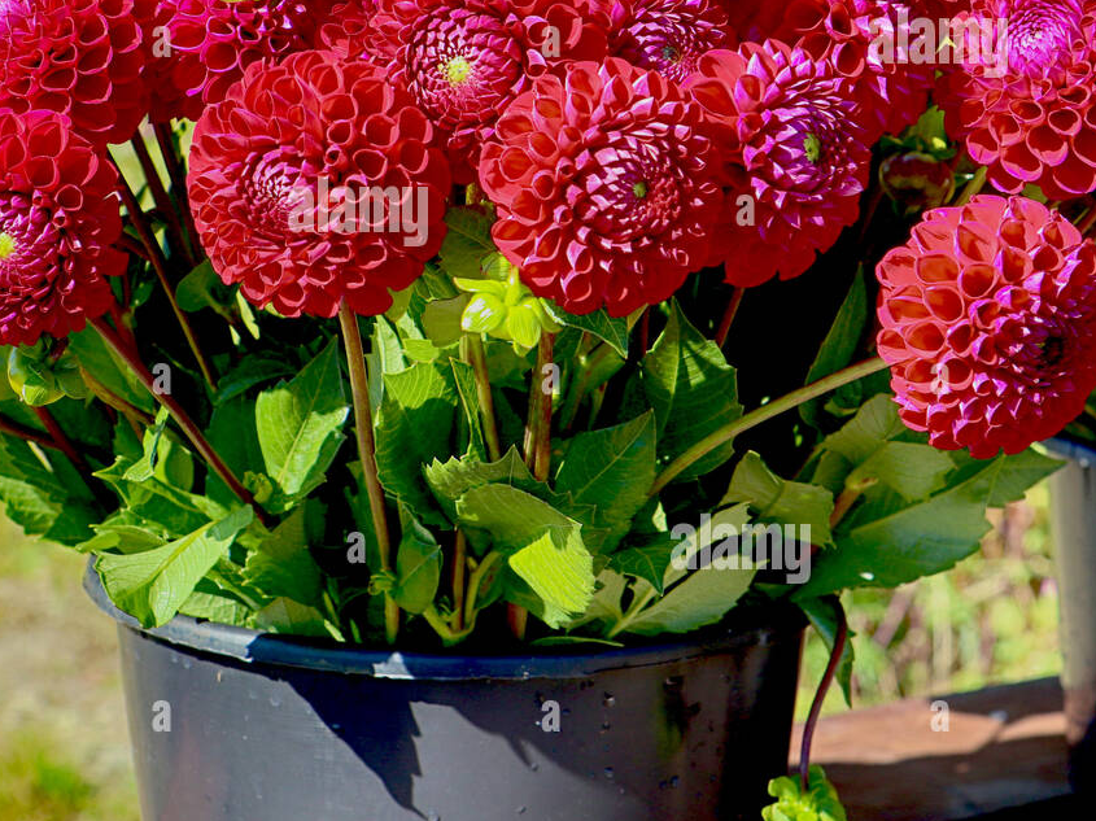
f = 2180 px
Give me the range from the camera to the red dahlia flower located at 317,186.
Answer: Roughly 757 mm from the viewpoint.
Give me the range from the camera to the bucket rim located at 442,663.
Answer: Roughly 843 mm from the viewpoint.
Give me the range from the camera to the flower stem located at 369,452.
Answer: Roughly 845 mm from the viewpoint.
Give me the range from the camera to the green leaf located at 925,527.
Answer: Roughly 901 mm from the viewpoint.
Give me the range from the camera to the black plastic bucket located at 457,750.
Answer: Roughly 864 mm from the viewpoint.
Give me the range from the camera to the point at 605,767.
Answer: Roughly 870 mm from the viewpoint.
